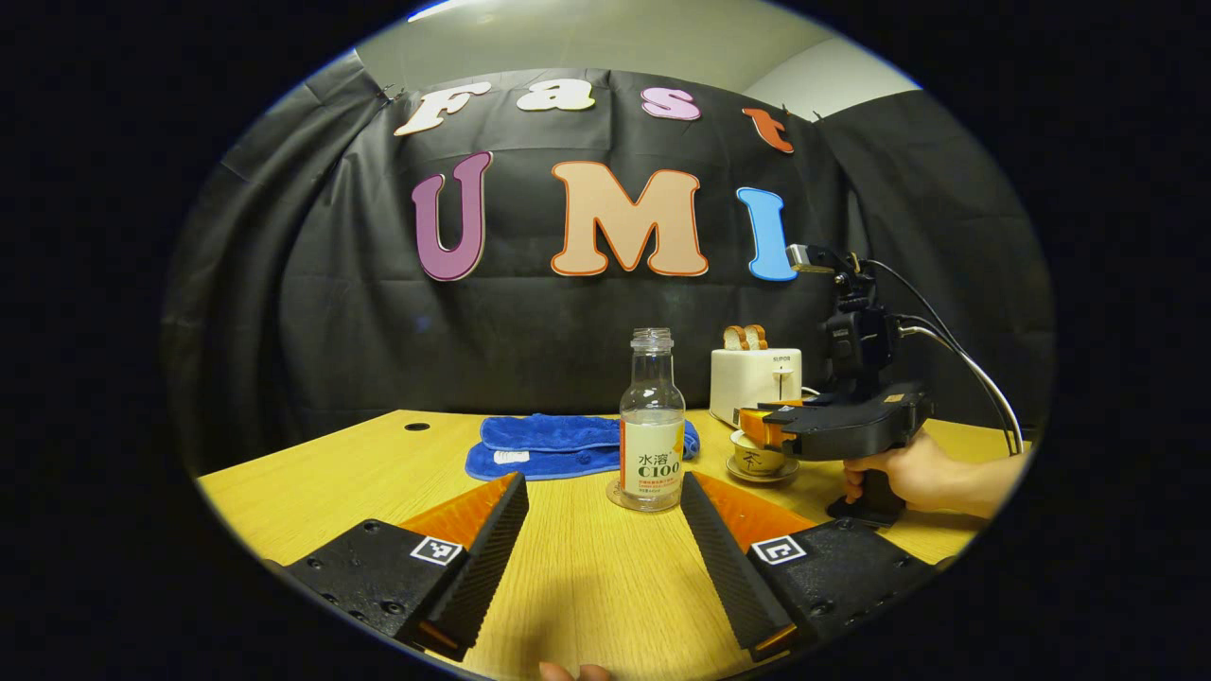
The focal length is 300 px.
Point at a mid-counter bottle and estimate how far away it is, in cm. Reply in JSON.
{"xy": [652, 423], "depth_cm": 26.9}
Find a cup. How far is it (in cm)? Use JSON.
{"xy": [757, 459], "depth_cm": 28.8}
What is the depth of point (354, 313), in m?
0.607
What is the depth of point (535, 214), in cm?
61.8
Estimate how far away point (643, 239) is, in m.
0.632
